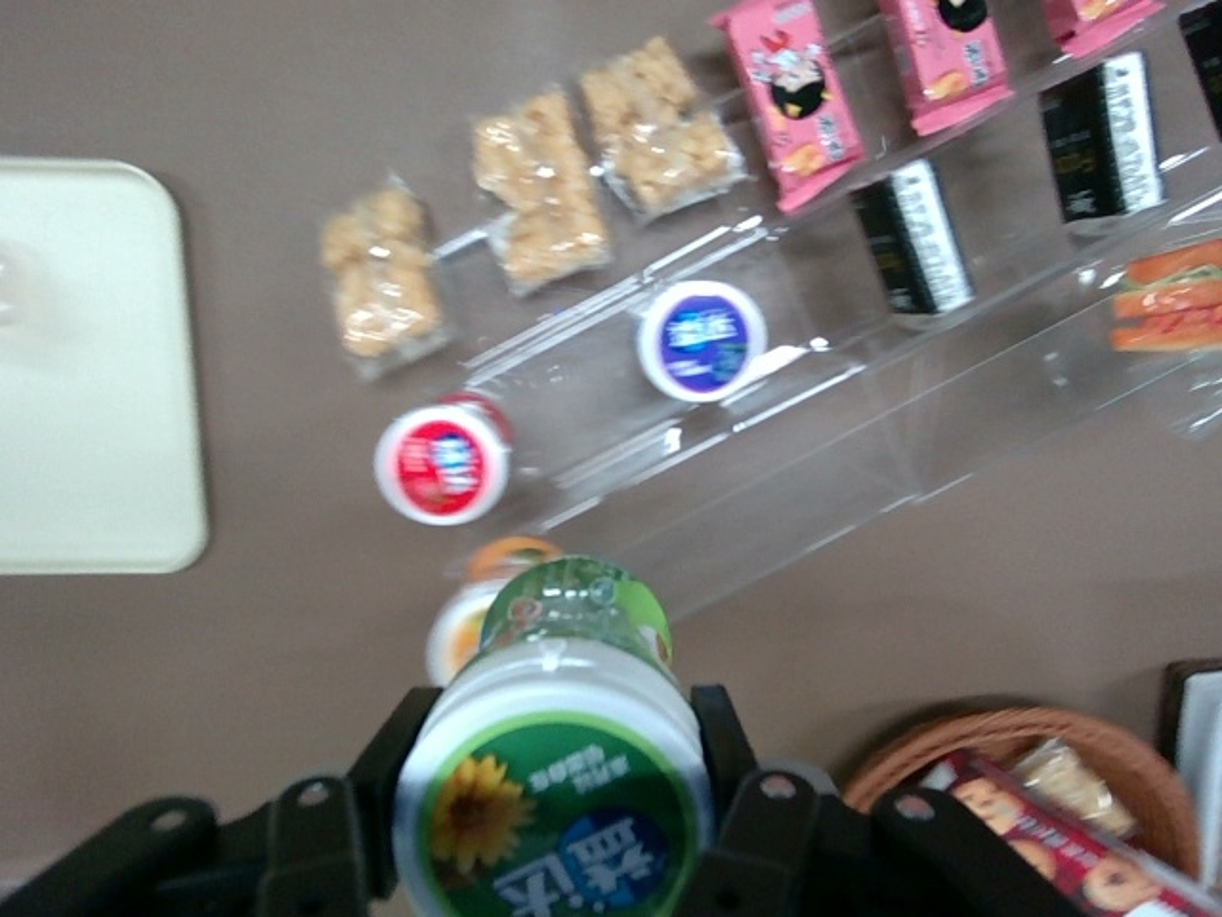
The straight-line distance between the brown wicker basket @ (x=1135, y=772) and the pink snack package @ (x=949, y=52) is 50.4 cm.
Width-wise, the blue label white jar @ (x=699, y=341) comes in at 5.8 cm.
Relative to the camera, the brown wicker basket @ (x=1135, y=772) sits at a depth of 52.3 cm.
